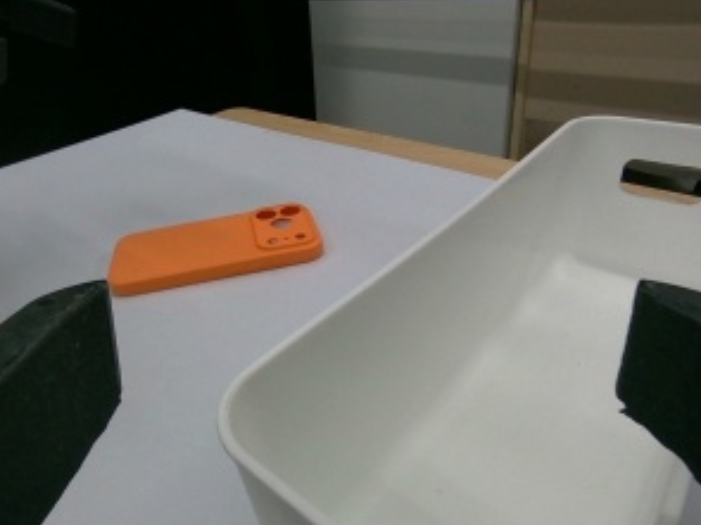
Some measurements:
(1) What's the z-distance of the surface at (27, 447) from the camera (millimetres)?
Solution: 64 mm
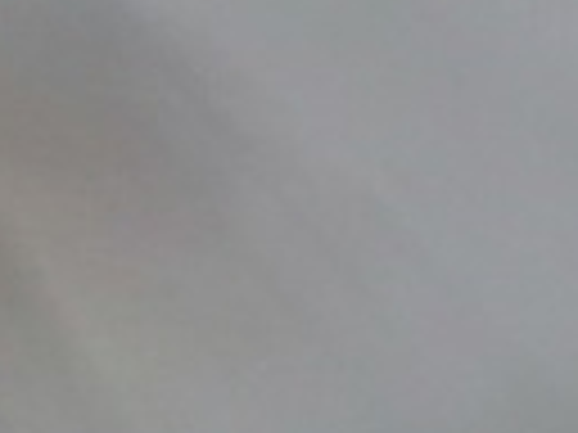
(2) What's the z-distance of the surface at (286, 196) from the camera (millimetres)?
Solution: 309 mm
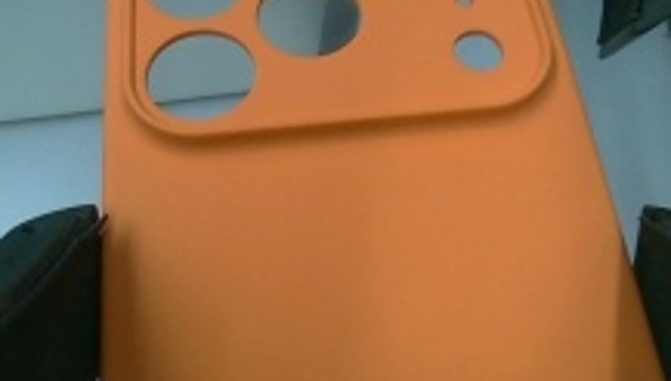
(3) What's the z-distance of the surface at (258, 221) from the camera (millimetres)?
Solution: 89 mm
